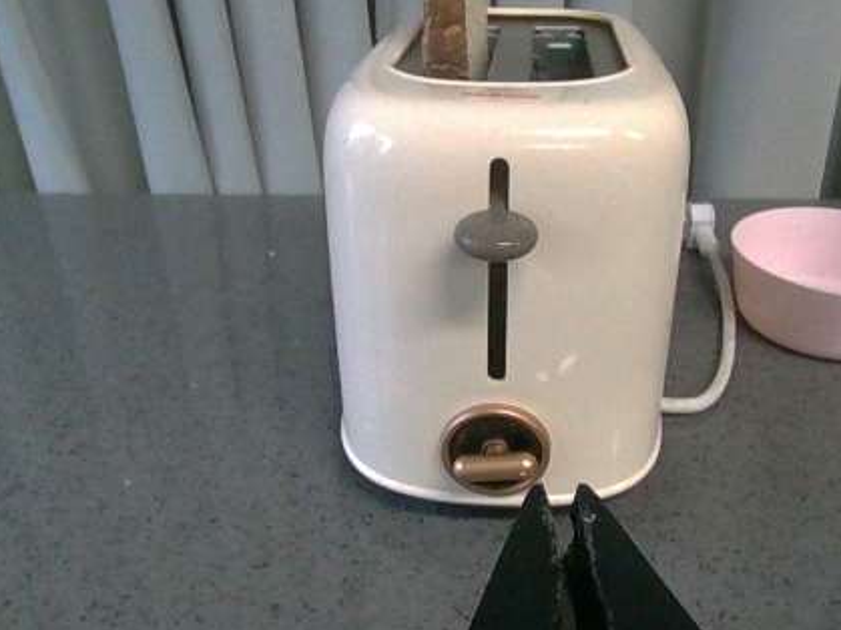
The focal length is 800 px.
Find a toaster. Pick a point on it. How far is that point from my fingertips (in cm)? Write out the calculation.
Where the fingertips would meet: at (541, 497), depth ~ 10.2 cm
Toaster: at (504, 207), depth ~ 24.2 cm
Forward = object depth - fingertip depth = 24.2 - 10.2 = 14.0 cm
Right of the fingertips ~ 0.1 cm
Down from the fingertips ~ -5.8 cm
Distance = sqrt(forward**2 + right**2 + down**2) = sqrt(14.0**2 + 0.1**2 + (-5.8)**2) = 15.2 cm
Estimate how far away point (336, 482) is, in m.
0.331
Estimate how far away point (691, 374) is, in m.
0.400
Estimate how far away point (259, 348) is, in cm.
42.6
